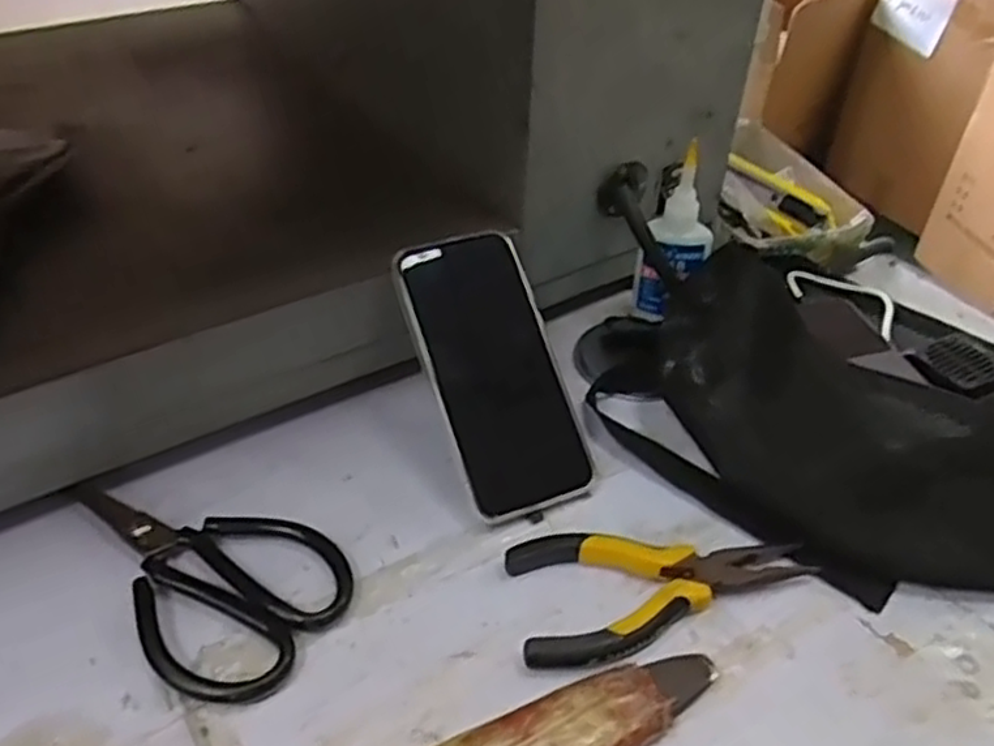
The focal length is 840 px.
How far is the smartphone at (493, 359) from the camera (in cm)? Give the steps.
Edge pixels: (443, 240), (541, 510)
Actual span parallel to the image plane ~ 16.5 cm
Span in the image = sqrt((541 - 443)**2 + (510 - 240)**2) = 287 px
Depth = focal length * actual span / span in the image = 840 * 16.5 / 287 = 48.3 cm
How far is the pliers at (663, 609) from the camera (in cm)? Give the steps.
Edge pixels: (504, 569), (821, 569)
Actual span parallel to the image plane ~ 16.0 cm
Span in the image = 821 - 504 = 317 px
Depth = focal length * actual span / span in the image = 840 * 16.0 / 317 = 42.4 cm
